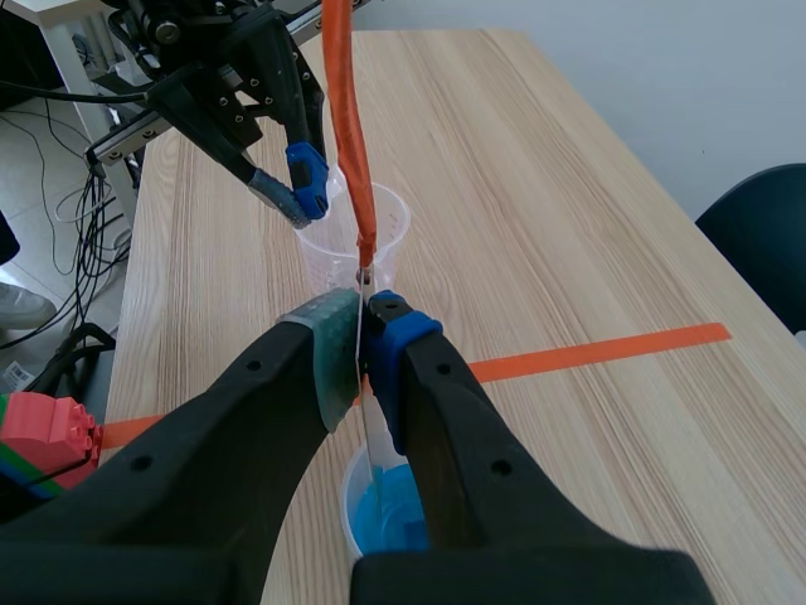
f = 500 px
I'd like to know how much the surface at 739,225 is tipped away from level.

~60 degrees.

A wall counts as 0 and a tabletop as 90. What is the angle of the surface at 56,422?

~82 degrees.

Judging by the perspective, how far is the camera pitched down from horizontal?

~51 degrees.

